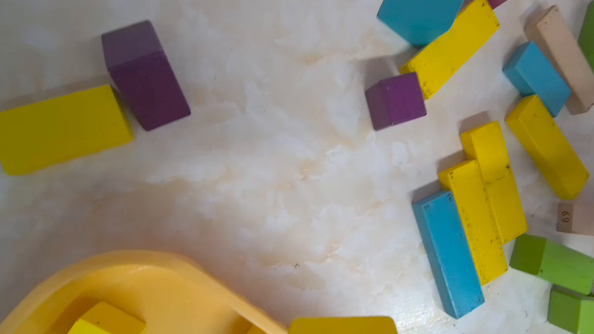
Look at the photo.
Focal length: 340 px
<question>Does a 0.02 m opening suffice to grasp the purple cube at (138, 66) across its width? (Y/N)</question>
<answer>N</answer>
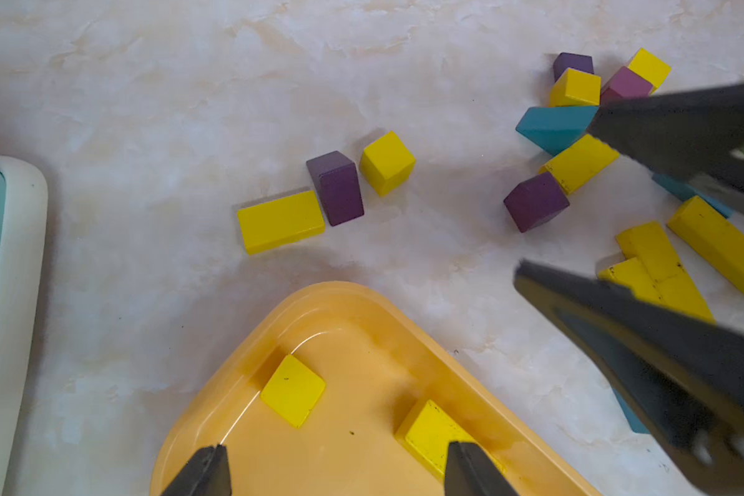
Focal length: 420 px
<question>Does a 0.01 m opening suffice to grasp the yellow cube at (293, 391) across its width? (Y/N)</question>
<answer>N</answer>
